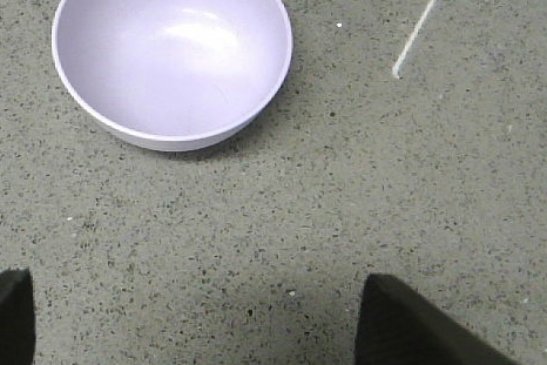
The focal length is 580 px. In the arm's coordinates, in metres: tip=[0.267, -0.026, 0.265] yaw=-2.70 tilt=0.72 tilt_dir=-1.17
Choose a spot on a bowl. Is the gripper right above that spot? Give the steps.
Bowl: pixel (171, 40)
Spot straight below the gripper: (180, 356)
Error right in the picture ≈ -0.010 m
Error up in the picture ≈ 0.194 m
Picture right, in the arm's axes = (cos(yaw), sin(yaw)) = (cos(-2.70), sin(-2.70)) = (-0.904, -0.427)
Picture up, in the arm's axes = (-sin(yaw), cos(yaw)) = (0.427, -0.904)
Move = error right × picture right + error up × picture up = -0.010 × (-0.904, -0.427) + 0.194 × (0.427, -0.904) = (0.092, -0.171) m
New position = tip + move = (0.267, -0.026) + (0.092, -0.171) = (0.359, -0.197) m
Distance to move = √(0.092² + (-0.171)²) = 0.194 m
Lined up (within 0.02 m)? 0.194 ≥ 0.02, so no
